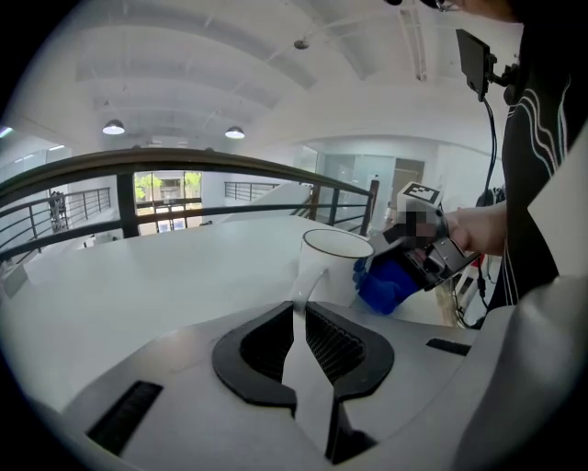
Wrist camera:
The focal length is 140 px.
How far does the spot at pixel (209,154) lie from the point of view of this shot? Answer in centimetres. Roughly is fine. 44 centimetres
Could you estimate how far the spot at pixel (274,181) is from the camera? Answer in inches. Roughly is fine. 183 inches
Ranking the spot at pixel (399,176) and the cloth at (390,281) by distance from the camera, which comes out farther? the spot at pixel (399,176)
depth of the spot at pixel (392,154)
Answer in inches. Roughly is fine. 129 inches
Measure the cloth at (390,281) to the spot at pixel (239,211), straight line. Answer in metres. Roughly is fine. 0.67 metres
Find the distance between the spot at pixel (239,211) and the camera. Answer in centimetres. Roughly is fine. 66 centimetres
